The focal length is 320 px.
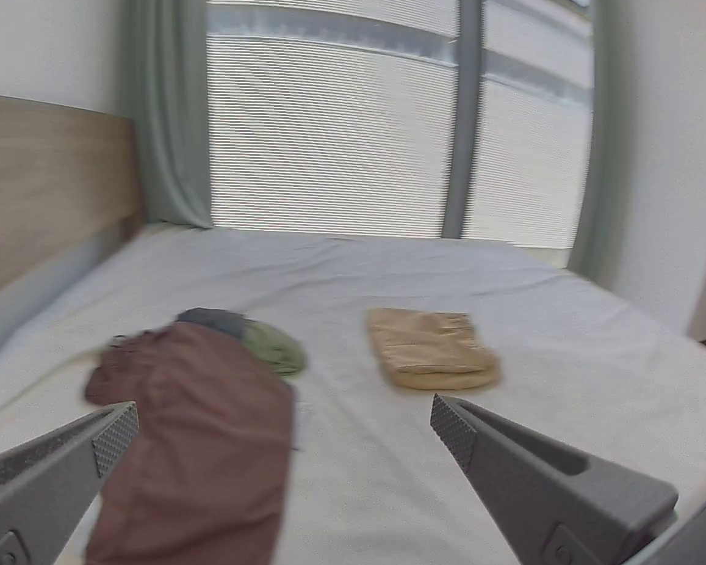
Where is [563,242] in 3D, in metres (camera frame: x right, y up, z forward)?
(1.416, 0.232, 1.976)

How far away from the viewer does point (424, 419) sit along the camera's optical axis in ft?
1.630

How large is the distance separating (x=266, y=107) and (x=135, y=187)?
0.693 metres

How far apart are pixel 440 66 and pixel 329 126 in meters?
0.723

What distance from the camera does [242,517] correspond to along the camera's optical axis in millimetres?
281

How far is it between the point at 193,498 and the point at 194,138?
130.0cm

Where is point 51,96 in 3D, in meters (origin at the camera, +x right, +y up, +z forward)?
(-0.769, 0.485, 0.494)

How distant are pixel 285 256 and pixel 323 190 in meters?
0.566

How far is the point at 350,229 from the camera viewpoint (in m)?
1.646

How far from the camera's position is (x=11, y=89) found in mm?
347

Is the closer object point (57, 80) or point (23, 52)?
point (23, 52)

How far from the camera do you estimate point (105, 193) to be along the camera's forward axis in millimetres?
811

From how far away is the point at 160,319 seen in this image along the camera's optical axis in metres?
0.579

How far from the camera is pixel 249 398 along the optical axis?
1.387 ft

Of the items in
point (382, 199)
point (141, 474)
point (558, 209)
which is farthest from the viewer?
point (558, 209)

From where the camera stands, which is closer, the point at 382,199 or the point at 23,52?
the point at 23,52

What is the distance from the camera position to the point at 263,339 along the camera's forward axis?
1.851ft

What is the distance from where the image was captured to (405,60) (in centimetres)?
140.5

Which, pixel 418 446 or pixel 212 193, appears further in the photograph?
pixel 212 193

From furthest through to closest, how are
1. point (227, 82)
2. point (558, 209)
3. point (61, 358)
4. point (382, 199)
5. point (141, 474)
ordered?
point (558, 209) → point (382, 199) → point (227, 82) → point (61, 358) → point (141, 474)

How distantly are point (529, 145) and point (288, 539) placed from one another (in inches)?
81.33

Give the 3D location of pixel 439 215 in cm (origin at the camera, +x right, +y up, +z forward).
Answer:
(49.9, 37.3, 180.2)

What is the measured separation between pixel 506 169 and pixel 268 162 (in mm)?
1320
